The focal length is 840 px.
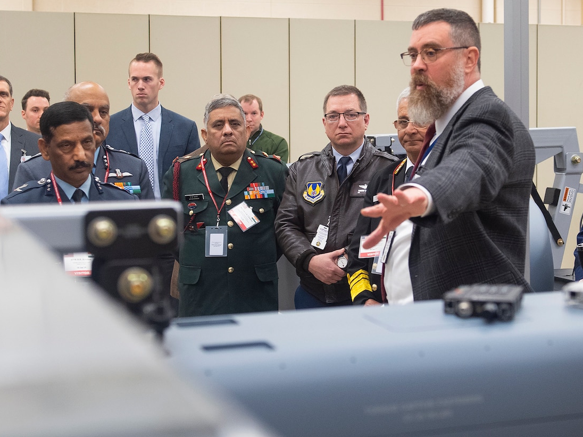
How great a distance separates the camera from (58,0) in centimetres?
762

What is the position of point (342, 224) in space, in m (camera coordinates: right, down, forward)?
(0.18, 0.02, 3.03)

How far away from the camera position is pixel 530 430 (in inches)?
30.8

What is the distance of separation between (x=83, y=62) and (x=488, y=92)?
5.20m

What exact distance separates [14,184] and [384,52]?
4.44 m

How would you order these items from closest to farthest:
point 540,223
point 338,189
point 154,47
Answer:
point 540,223, point 338,189, point 154,47

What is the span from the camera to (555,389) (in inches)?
31.2

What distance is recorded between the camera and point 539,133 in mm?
3886

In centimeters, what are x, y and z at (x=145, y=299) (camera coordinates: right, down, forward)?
(-13, 7, 77)

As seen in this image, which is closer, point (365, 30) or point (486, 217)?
point (486, 217)

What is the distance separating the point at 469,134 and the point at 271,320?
0.91 metres

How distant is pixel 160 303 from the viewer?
0.77 meters

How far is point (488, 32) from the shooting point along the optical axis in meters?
7.44

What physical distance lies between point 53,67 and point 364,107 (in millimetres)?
3755

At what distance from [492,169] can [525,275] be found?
1.68 feet

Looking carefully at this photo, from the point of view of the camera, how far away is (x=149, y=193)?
3.29 metres

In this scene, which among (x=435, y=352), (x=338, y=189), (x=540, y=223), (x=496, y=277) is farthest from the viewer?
(x=338, y=189)

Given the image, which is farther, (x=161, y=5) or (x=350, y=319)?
(x=161, y=5)

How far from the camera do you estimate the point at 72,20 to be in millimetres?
6403

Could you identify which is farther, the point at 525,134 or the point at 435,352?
the point at 525,134

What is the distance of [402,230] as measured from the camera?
1815 millimetres

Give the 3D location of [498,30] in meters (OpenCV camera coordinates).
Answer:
(1.85, -1.68, 7.45)

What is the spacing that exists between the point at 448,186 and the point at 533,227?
44.5 inches
